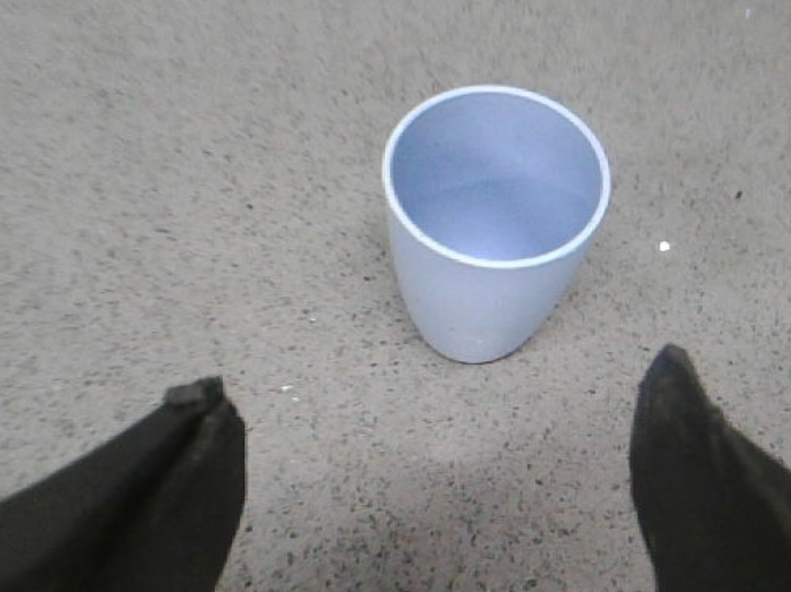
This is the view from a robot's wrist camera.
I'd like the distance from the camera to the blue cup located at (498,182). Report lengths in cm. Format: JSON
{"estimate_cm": 31.8}
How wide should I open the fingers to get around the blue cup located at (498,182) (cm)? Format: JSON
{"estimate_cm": 7.3}
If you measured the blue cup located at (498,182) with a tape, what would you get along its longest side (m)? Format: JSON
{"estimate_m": 0.109}
